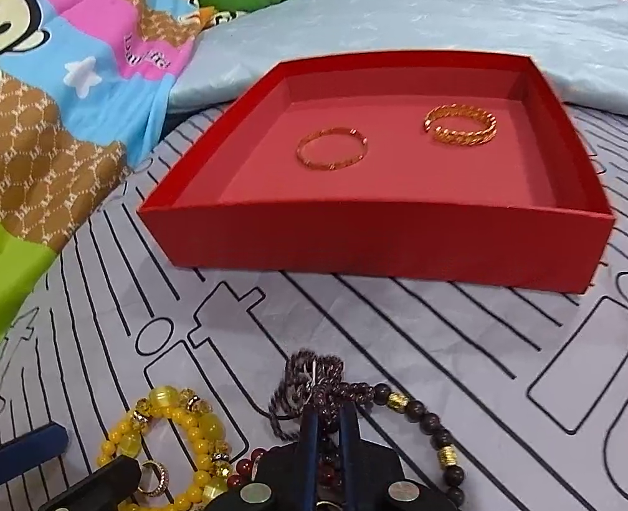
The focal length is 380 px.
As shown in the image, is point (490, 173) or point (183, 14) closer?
point (490, 173)

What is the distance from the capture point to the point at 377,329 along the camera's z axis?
171 mm

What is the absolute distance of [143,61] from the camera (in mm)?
484

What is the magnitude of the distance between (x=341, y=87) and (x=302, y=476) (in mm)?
353

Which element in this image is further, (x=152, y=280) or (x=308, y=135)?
(x=308, y=135)

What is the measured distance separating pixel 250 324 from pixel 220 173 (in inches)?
5.33

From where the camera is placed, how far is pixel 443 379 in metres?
0.147

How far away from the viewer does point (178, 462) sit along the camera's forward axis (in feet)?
0.481

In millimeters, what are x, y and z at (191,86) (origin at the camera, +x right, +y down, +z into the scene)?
(-145, -207, 417)

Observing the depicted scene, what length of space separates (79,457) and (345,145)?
27.7 centimetres

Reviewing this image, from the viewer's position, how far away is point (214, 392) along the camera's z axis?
0.168m

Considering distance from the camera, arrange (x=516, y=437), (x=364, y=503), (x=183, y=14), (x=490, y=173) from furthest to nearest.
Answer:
(x=183, y=14) → (x=490, y=173) → (x=516, y=437) → (x=364, y=503)

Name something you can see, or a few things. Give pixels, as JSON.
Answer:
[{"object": "dark beads", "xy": [328, 467]}]

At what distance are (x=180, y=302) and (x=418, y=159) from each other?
183 mm

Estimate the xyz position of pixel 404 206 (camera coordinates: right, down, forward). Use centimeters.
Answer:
(3.6, -2.1, 15.3)

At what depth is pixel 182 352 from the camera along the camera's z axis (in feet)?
0.620

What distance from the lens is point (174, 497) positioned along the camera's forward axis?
0.442ft

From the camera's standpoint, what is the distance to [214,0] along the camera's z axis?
766mm
